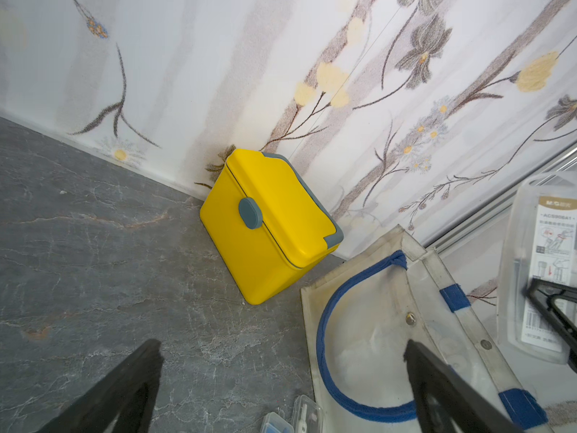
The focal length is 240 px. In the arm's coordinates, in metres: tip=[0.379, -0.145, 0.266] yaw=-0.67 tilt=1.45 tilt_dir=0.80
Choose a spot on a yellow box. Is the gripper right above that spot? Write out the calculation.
Yellow box: pixel (271, 227)
Where the gripper would land: below the image
Gap right in the image: about 0.062 m
Gap up in the image: about 0.225 m
Image right, in the arm's axes = (cos(yaw), sin(yaw)) = (cos(-0.67), sin(-0.67)) = (0.784, -0.621)
Image up, in the arm's axes = (-sin(yaw), cos(yaw)) = (0.621, 0.784)
Move = gap right * image right + gap up * image up = 0.062 * (0.784, -0.621) + 0.225 * (0.621, 0.784) = (0.188, 0.138) m
New position = tip + move = (0.379, -0.145) + (0.188, 0.138) = (0.567, -0.007) m
Distance to move = sqrt(0.188^2 + 0.138^2) = 0.233 m
Lined up (within 0.02 m)? 0.233 >= 0.02, so no
